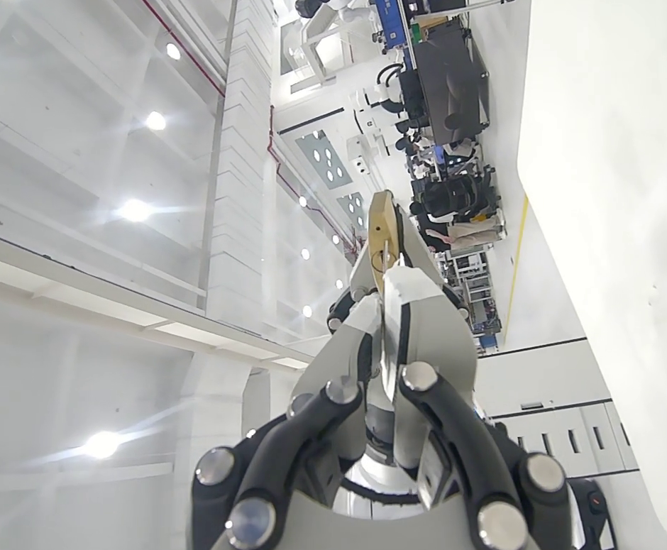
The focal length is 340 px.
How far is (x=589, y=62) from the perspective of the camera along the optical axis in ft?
0.97

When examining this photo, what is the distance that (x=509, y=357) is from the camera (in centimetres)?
172.6

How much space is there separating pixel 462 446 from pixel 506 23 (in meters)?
3.24

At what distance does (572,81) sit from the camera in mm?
337

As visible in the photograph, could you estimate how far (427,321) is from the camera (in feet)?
0.32

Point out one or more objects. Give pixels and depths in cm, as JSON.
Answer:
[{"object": "key", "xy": [389, 256], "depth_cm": 17.6}, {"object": "lock", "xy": [379, 227], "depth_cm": 17.8}]

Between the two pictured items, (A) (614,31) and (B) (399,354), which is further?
(A) (614,31)

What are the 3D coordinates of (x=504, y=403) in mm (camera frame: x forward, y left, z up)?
(1665, -898, -673)

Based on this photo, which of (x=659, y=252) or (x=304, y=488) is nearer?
(x=304, y=488)

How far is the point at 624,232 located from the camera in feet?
1.01

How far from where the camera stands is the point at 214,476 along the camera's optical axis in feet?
0.23

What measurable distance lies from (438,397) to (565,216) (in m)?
0.49

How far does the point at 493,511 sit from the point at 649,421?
1.445 feet

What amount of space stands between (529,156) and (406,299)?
0.56 m

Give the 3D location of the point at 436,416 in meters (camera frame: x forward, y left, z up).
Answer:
(0.077, -0.025, -0.034)

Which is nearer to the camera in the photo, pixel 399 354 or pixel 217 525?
pixel 217 525

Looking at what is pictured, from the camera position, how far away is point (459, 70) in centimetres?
339.0

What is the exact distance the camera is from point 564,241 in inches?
18.49
